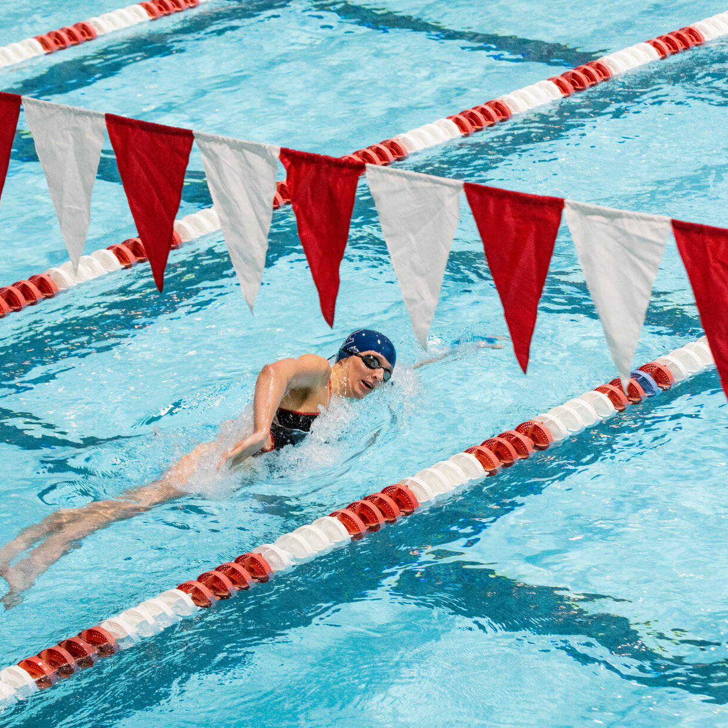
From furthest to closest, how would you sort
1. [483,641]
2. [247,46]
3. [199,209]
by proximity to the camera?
[247,46] > [199,209] > [483,641]

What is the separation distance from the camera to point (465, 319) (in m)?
11.4

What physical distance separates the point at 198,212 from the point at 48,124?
183 inches

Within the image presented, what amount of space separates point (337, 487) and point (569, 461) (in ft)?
2.55

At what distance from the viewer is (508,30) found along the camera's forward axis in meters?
16.1

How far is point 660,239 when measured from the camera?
681cm

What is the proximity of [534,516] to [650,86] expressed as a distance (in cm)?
594

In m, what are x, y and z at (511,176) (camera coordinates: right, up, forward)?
(0.66, 0.84, 13.30)

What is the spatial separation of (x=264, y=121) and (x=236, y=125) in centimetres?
17

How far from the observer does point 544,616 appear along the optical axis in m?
8.46

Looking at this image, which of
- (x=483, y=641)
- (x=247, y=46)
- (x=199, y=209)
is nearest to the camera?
(x=483, y=641)

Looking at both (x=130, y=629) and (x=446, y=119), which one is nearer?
(x=130, y=629)

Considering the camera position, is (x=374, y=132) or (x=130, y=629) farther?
(x=374, y=132)

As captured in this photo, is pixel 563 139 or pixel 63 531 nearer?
pixel 63 531

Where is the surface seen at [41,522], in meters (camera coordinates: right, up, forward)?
(-0.97, -0.48, 8.94)

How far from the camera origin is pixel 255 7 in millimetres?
17165

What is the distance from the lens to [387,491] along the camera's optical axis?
9397mm

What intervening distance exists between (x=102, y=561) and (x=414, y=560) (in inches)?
38.9

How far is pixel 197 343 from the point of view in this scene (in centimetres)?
1131

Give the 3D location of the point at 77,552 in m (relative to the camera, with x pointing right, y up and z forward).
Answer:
(-0.89, -0.59, 9.22)

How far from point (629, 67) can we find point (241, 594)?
7.09 metres

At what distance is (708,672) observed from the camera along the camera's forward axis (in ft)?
26.0

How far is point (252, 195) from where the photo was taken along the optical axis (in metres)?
7.86
